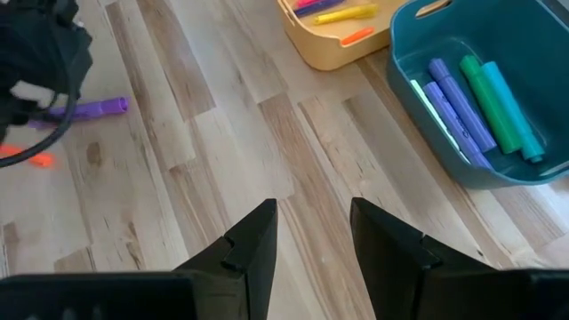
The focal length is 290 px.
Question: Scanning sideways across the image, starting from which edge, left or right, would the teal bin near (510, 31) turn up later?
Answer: left

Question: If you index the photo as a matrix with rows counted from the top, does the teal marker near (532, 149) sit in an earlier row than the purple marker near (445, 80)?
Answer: no

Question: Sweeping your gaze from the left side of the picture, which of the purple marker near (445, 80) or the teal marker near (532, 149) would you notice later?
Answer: the teal marker

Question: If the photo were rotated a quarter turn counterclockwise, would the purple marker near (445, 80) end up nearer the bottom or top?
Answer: top

